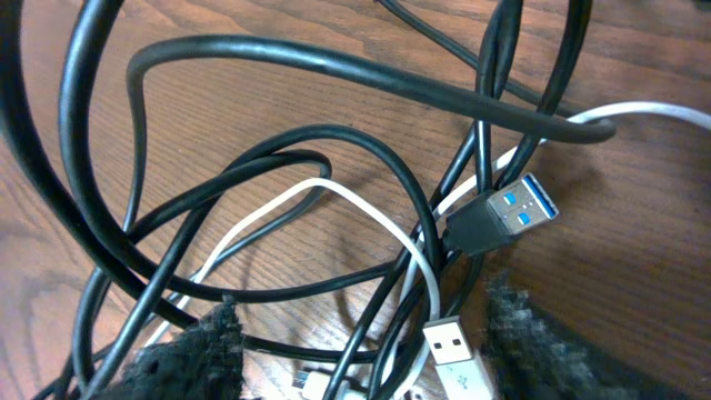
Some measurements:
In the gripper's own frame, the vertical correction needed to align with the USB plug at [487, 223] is 2.5 cm up.
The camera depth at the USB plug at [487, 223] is 9.6 cm.
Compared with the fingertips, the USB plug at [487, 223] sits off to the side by 3.6 cm to the right.
